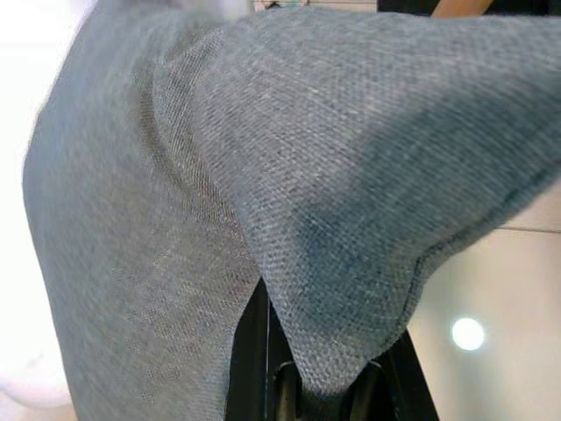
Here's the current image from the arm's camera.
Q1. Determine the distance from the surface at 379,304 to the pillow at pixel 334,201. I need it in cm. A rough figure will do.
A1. roughly 2 centimeters

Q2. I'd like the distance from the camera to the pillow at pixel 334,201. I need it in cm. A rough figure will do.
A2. roughly 6 centimeters

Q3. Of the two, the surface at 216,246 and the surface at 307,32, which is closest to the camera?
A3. the surface at 307,32

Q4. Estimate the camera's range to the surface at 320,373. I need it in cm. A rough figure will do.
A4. roughly 6 centimeters

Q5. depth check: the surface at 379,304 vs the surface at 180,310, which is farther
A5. the surface at 180,310

